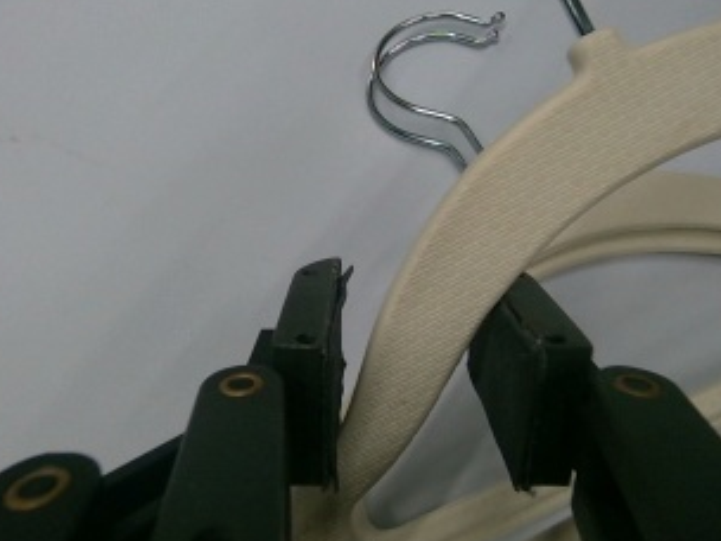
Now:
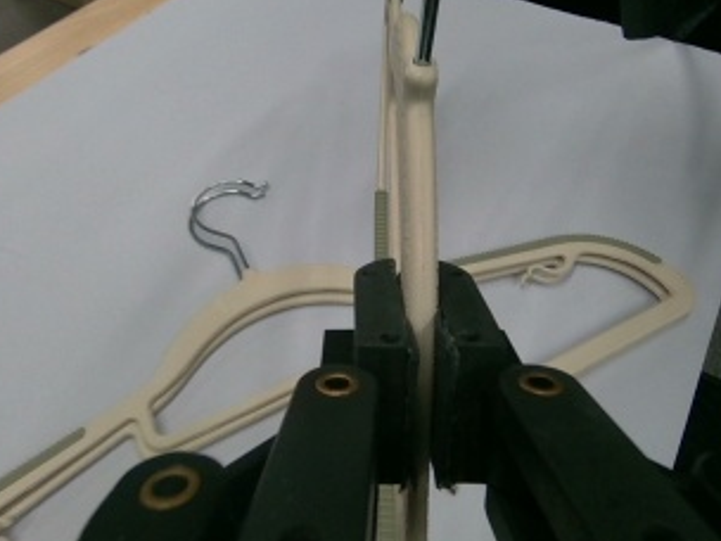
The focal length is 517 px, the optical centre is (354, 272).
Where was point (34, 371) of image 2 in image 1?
[141, 362]
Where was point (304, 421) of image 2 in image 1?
on the gripper
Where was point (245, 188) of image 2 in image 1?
[461, 27]
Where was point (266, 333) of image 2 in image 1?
hidden
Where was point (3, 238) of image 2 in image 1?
[76, 131]
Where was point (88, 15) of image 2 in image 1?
out of view
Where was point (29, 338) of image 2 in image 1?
[128, 302]
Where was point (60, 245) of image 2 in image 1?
[161, 140]
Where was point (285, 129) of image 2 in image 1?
out of view
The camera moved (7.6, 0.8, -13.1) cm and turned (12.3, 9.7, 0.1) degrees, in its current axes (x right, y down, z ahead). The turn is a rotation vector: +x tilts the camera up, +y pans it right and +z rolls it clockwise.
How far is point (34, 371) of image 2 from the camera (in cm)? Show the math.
Match in image 1: (141, 362)
Lens distortion: small
Corrected for the turn = (141, 362) rotated by (-12.3, -9.7, -0.1) degrees = (10, 499)
Disparity in y = 499 - 371 = 128 px
Pixels from centre = 499 - 272 = 227 px
Depth = (focal length * move down - pixels from centre * move ahead) / disparity = (517 * 0.8 - 227 * (-13.1)) / 128 = (413.6 - (-2973.7)) / 128 = 3387.3 / 128 = 26.5 cm
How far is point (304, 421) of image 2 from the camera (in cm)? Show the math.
Match in image 1: it moves with the camera, so can't triangulate
Depth: about 6.6 cm
